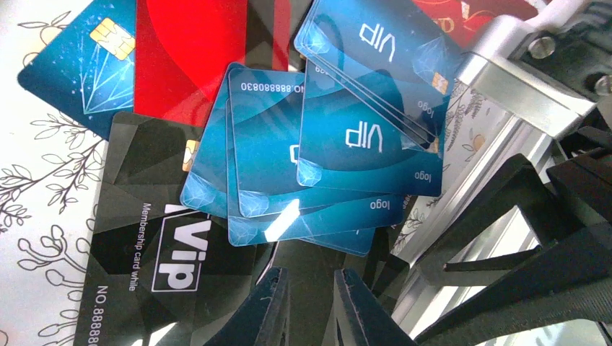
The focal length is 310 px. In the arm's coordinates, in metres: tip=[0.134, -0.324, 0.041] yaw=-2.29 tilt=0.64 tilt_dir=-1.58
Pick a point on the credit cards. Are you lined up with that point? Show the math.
Credit cards: pixel (347, 144)
Going straight down, the gripper lands at: (274, 258)
Error right in the picture ≈ 0.033 m
Error up in the picture ≈ 0.045 m
Picture right, in the arm's axes = (cos(yaw), sin(yaw)) = (cos(-2.29), sin(-2.29)) = (-0.659, -0.752)
Picture up, in the arm's axes = (-sin(yaw), cos(yaw)) = (0.752, -0.659)
Move = error right × picture right + error up × picture up = 0.033 × (-0.659, -0.752) + 0.045 × (0.752, -0.659) = (0.012, -0.054) m
Target = tip + move = (0.134, -0.324) + (0.012, -0.054) = (0.146, -0.378) m
Length of the move = √(0.012² + (-0.054)²) = 0.055 m
Lined up (within 0.02 m)? 0.055 ≥ 0.02, so no
